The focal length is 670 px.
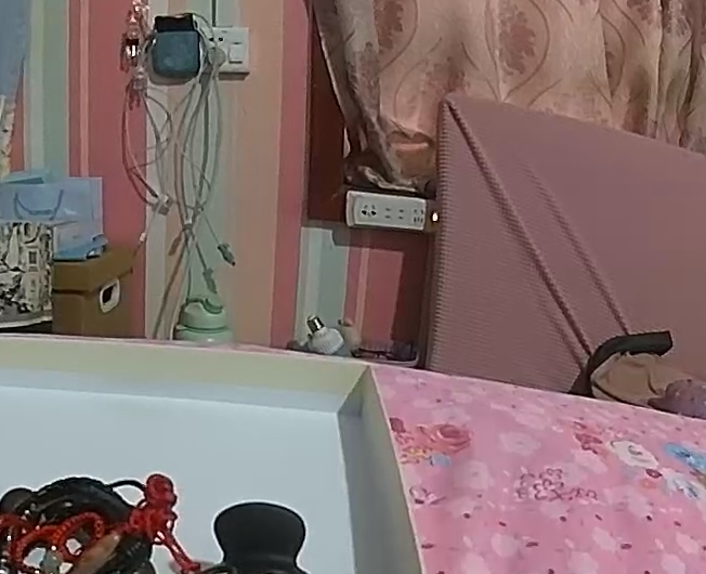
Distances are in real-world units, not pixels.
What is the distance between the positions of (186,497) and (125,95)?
1043 mm

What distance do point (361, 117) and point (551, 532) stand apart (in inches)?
39.68

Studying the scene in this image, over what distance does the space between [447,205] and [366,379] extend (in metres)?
0.84

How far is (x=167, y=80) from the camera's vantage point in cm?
117.0

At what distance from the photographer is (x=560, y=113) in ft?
4.12

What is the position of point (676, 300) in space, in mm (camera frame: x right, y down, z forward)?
(677, -14, 1285)

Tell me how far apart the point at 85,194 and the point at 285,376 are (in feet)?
3.00

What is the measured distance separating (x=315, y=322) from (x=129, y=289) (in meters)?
0.36

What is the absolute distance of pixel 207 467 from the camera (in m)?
0.32

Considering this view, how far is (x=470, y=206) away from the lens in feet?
3.99

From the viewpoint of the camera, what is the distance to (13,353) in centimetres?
37.9

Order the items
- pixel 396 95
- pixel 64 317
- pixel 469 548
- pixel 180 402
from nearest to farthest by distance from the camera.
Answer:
pixel 469 548 < pixel 180 402 < pixel 64 317 < pixel 396 95

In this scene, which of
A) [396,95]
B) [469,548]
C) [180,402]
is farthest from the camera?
[396,95]

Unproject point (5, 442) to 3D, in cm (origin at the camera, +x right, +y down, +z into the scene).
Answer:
(-18.5, 7.9, 31.6)

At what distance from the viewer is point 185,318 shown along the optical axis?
4.124 ft

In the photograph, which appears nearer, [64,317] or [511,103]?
[64,317]

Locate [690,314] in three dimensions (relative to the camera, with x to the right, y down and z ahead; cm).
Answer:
(71.5, 1.1, 128.7)

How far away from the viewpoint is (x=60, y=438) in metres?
0.33

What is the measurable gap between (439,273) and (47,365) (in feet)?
3.01

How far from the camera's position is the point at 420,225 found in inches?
49.40

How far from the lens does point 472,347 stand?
4.056 ft

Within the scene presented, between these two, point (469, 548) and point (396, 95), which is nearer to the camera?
point (469, 548)
